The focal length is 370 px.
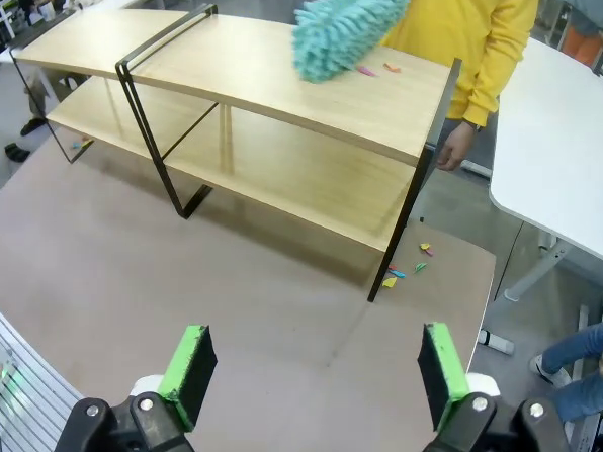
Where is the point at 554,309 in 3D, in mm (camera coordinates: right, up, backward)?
(1101, -357, -1301)

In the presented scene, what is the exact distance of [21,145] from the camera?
1.886 meters

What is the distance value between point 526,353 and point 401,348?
39.67 inches

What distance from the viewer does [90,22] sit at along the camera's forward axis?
0.625 metres

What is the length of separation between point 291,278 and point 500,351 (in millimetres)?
1032

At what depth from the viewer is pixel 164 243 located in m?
0.688

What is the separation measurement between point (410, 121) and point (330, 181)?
21.6 centimetres

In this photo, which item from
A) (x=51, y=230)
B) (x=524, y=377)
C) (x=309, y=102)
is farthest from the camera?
(x=524, y=377)

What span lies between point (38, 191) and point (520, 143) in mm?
1225

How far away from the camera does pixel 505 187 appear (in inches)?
26.80

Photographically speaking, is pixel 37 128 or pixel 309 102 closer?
pixel 309 102

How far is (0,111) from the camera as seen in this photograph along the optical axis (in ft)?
7.101

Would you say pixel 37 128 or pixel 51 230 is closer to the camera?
pixel 51 230

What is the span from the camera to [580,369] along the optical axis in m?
1.092

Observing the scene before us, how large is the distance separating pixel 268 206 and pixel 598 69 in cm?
150.3

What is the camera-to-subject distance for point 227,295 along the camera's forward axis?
0.621 metres

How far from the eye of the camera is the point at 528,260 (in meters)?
1.391

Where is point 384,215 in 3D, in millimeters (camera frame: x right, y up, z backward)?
(122, 15, -530)

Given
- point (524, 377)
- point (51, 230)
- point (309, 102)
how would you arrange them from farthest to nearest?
1. point (524, 377)
2. point (51, 230)
3. point (309, 102)

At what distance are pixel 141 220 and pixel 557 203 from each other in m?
0.891

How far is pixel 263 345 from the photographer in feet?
1.859

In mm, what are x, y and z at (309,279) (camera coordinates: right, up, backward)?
(13, -94, -640)

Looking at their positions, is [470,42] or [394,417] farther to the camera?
[470,42]
